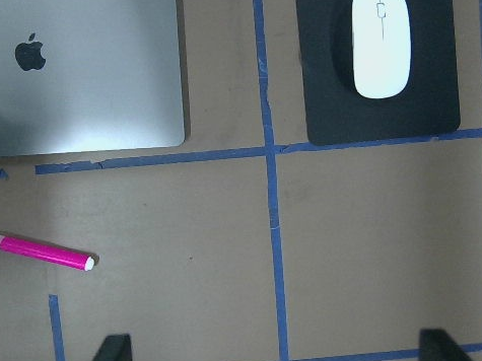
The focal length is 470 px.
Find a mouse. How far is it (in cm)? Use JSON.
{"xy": [381, 12], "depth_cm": 47.2}
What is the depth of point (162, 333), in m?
0.518
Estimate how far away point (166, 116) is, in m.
0.491
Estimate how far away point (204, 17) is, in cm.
49.1
